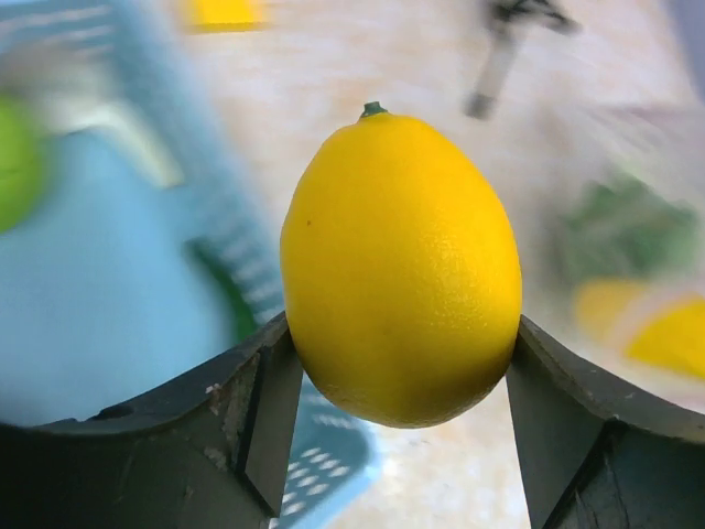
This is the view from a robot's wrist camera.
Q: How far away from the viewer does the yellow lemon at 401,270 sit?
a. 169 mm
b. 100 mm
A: b. 100 mm
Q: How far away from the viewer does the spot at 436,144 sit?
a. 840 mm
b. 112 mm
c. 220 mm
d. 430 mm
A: b. 112 mm
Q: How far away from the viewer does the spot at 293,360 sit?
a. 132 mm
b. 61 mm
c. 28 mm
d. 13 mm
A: a. 132 mm
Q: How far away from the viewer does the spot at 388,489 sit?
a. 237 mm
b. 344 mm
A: b. 344 mm
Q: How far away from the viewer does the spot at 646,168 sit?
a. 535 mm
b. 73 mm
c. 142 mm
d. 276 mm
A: a. 535 mm
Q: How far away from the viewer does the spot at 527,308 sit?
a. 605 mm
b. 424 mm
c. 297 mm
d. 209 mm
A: b. 424 mm
